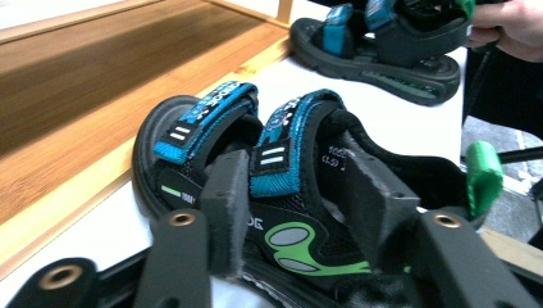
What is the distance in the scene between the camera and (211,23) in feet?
1.172

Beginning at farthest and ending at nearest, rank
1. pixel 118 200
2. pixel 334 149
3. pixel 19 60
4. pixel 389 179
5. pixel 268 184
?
pixel 19 60 → pixel 118 200 → pixel 334 149 → pixel 268 184 → pixel 389 179

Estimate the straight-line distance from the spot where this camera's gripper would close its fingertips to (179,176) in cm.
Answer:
5.2

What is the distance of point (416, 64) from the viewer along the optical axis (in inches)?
11.48

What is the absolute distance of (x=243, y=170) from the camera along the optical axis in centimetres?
9.2

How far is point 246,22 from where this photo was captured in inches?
14.79

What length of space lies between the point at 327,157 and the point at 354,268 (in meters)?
0.062

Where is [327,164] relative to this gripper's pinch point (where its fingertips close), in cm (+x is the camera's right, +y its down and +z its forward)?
(1.9, -0.2, 3.0)

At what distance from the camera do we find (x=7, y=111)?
0.197 meters

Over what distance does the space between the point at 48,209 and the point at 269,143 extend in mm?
129

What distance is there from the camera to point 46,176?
0.164 meters

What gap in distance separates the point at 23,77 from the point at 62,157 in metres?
0.108

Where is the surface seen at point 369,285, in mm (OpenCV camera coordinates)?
(34, 46, 97)

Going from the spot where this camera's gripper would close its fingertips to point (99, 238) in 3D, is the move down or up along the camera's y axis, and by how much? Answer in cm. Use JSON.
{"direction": "down", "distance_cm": 3.8}

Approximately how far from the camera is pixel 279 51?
0.317 m

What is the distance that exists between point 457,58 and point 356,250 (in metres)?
0.410

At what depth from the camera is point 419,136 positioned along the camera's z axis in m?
0.257

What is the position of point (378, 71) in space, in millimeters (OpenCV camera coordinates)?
(115, -89, 298)

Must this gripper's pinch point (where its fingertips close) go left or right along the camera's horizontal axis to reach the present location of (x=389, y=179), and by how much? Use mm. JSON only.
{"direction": "right", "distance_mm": 24}

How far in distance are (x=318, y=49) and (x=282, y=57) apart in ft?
0.137

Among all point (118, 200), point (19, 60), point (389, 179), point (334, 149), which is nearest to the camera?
point (389, 179)

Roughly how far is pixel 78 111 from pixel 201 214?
19.5cm

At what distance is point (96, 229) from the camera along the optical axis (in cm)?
15.3

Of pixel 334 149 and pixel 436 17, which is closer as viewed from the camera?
pixel 334 149

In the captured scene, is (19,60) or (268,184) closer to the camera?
(268,184)

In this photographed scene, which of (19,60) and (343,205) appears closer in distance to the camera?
(343,205)

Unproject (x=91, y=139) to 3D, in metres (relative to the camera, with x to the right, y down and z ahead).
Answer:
(-0.124, -0.010, 0.190)
